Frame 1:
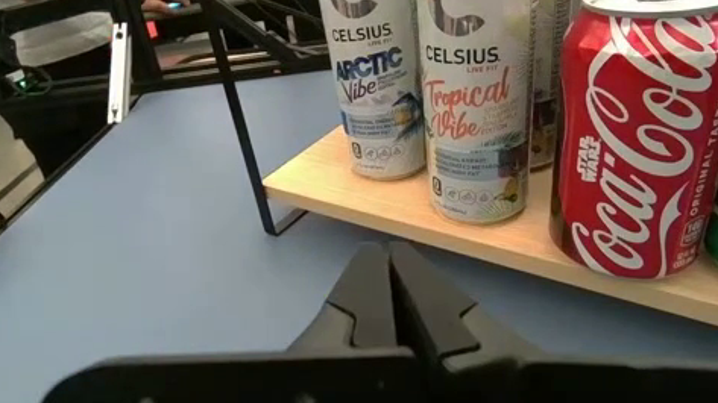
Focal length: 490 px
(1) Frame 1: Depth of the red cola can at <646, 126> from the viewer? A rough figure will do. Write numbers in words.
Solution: Nineteen centimetres
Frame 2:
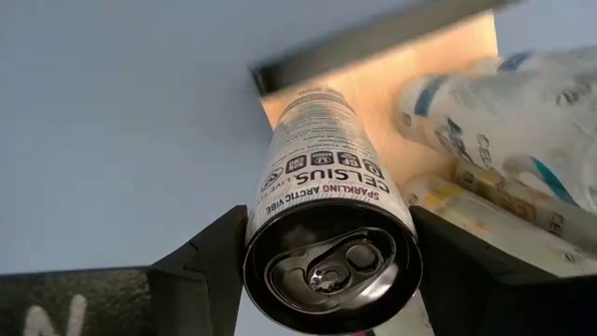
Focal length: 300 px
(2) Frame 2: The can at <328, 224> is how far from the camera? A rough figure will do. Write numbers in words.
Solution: Eight centimetres
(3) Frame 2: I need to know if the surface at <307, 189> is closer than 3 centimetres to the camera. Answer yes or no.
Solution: No
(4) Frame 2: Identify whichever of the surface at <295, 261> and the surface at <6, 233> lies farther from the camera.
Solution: The surface at <6, 233>
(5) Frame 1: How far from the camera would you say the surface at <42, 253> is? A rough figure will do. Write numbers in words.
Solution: Thirty-eight centimetres
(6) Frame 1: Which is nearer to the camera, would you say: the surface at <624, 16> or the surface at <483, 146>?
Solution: The surface at <624, 16>
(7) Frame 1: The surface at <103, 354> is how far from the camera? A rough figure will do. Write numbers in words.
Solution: Twenty-eight centimetres
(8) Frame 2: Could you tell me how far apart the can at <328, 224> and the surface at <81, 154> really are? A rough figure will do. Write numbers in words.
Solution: Twenty-three centimetres
